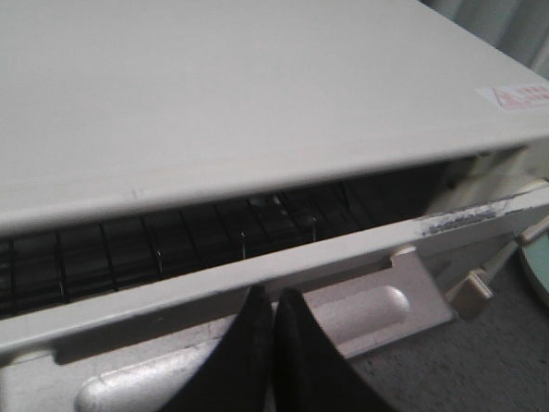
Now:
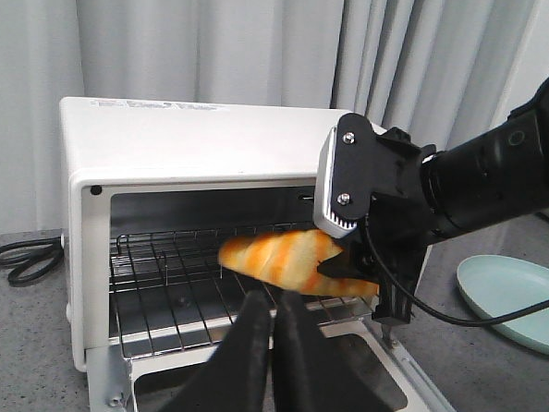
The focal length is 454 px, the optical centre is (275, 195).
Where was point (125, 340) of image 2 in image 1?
out of view
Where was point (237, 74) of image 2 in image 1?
out of view
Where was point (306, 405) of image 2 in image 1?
on the gripper
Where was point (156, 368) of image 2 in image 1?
out of view
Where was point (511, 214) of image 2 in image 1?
moved
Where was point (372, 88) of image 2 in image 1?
out of view
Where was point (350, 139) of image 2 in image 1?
moved
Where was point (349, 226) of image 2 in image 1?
moved
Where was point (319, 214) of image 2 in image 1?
moved
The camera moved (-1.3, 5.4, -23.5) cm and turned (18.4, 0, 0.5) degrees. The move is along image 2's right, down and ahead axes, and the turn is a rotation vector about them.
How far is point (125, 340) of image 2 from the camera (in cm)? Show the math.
Match in image 1: out of view, so can't triangulate
Depth by eye ≈ 39.7 cm
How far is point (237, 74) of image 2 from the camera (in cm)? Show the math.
Match in image 1: out of view, so can't triangulate
Depth by eye ≈ 65.7 cm
